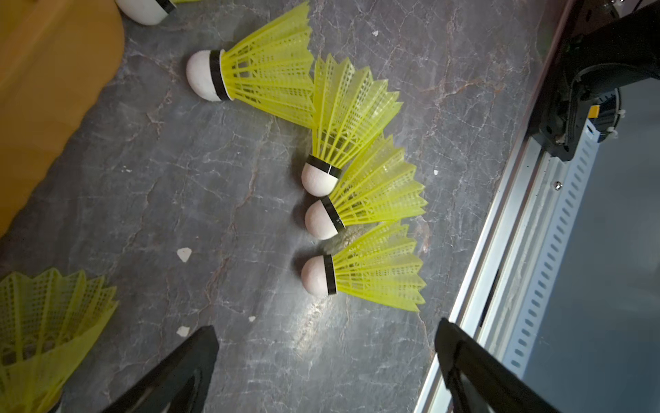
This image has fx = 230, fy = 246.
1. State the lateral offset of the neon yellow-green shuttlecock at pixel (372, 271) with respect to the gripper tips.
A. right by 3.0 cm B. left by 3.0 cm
A
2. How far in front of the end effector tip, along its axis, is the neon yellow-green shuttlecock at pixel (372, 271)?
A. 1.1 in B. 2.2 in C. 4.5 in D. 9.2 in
B
